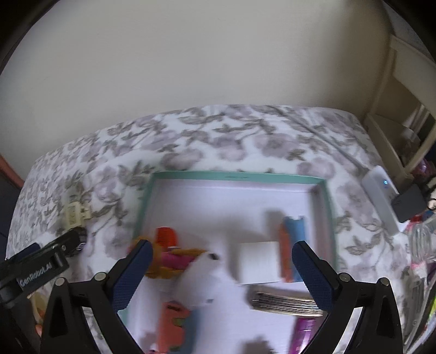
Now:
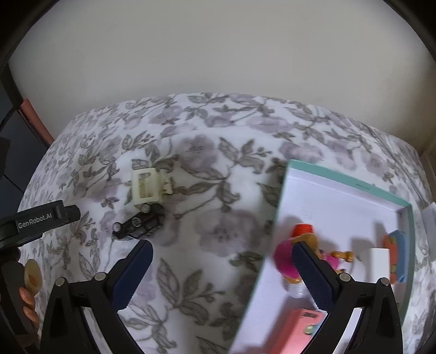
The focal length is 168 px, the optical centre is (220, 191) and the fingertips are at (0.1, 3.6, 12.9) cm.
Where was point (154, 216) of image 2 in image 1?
[74, 236]
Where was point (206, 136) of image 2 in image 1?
[110, 166]
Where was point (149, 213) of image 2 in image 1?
[68, 235]
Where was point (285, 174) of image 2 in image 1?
[152, 187]
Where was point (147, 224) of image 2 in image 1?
[70, 243]
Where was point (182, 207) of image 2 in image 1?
[96, 227]
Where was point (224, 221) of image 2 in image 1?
[118, 233]
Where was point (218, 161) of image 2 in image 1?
[116, 186]
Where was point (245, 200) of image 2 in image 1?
[131, 213]
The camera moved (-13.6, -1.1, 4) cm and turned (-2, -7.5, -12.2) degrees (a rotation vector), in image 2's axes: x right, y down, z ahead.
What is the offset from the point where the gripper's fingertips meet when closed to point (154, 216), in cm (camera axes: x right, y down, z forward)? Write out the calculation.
Match in image 1: (74, 236)
Lens distortion: too large to triangulate
Depth by eye ≈ 17.6 cm
Right of the camera ≈ -7.3 cm
Down from the camera ≈ 2.7 cm
Offset = (right, down, depth) - fingertips = (-7.3, 2.7, 17.6) - (0.1, 3.6, 12.9) = (-7.4, -0.9, 4.7) cm
Between the fingers? no
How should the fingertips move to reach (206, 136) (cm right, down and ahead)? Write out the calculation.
Match in image 1: (110, 166)
Lens distortion: too large to triangulate
Depth by eye ≈ 25.1 cm
Right of the camera ≈ -2.2 cm
Down from the camera ≈ -8.7 cm
Offset = (right, down, depth) - fingertips = (-2.2, -8.7, 25.1) - (0.1, 3.6, 12.9) = (-2.3, -12.3, 12.2) cm
Between the fingers? no
